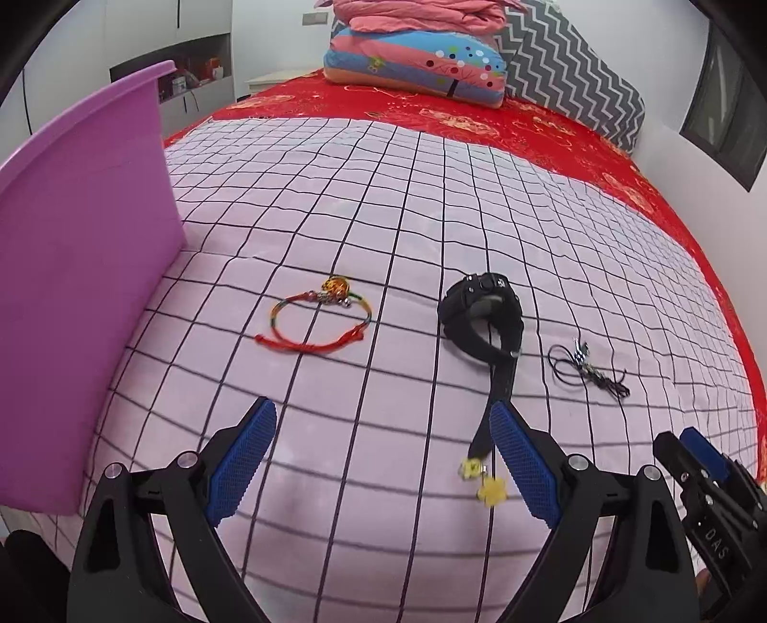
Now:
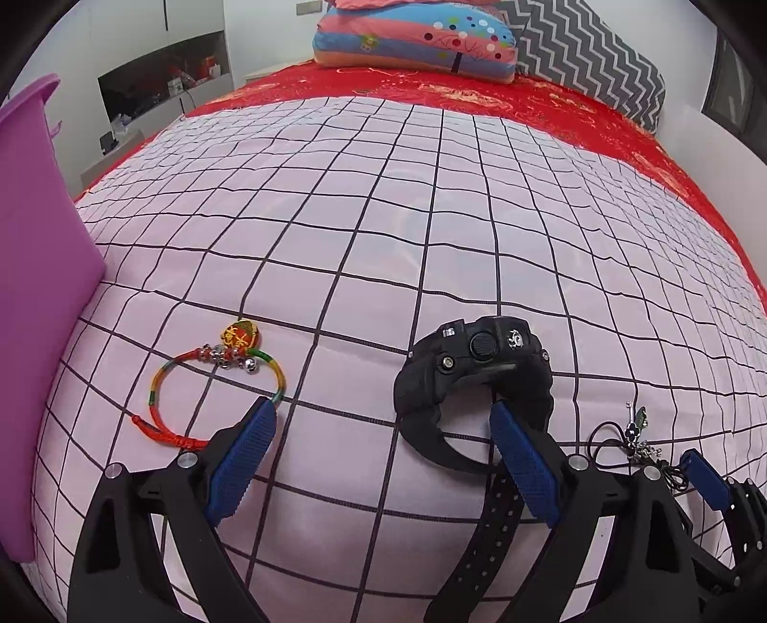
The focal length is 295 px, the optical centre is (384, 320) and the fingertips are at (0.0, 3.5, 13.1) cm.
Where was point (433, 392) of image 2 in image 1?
[465, 303]
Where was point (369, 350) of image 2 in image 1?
[417, 297]
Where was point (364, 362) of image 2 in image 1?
[414, 303]
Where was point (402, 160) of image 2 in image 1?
[420, 182]
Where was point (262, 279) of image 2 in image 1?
[344, 254]
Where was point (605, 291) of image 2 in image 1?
[558, 276]
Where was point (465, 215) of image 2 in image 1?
[465, 224]
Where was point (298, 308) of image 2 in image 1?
[372, 272]
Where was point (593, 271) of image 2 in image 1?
[551, 263]
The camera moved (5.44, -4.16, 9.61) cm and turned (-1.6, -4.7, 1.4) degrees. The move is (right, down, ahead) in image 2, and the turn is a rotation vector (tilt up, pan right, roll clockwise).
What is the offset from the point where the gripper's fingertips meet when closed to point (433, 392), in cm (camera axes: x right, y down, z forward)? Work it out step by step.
In image 1: (465, 303)
Lens distortion: small
With the camera's turn undone = (465, 303) rotated by (1.6, 4.7, -1.4) degrees = (491, 292)
Parallax in y = 292 - 392 = -100 px
Pixels from centre = 292 - 320 = -28 px
Depth = (focal length * move down - pixels from centre * move ahead) / parallax = (295 * (-4.16) - (-28) * 9.61) / (-100) = (-1227.2 - (-269.08)) / (-100) = -958.12 / (-100) = 9.6 cm
Right of the camera = (x - centre x) * depth / focal length = (433 - 384) * 9.6 / 295 = 1.6 cm
Down from the camera = (y - centre y) * depth / focal length = (392 - 320) * 9.6 / 295 = 2.3 cm
From the fingertips = (right, down, depth) - fingertips = (1.6, 2.3, 9.6) - (0.0, 3.5, 13.1) = (1.6, -1.2, -3.5) cm
Between the fingers? no
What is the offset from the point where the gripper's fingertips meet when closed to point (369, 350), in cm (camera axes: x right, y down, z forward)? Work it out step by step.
In image 1: (417, 297)
Lens distortion: small
With the camera's turn undone = (417, 297) rotated by (1.6, 4.7, -1.4) degrees = (441, 287)
Parallax in x = 441 - 369 = 72 px
Pixels from centre = 441 - 384 = 57 px
Depth = (focal length * move right - pixels from centre * move ahead) / parallax = (295 * 5.44 - 57 * 9.61) / 72 = (1604.8 - 547.77) / 72 = 1057.03 / 72 = 14.7 cm
Right of the camera = (x - centre x) * depth / focal length = (369 - 384) * 14.7 / 295 = -0.7 cm
Down from the camera = (y - centre y) * depth / focal length = (350 - 320) * 14.7 / 295 = 1.5 cm
From the fingertips = (right, down, depth) - fingertips = (-0.7, 1.5, 14.7) - (0.0, 3.5, 13.1) = (-0.7, -2.0, 1.6) cm
Between the fingers? no
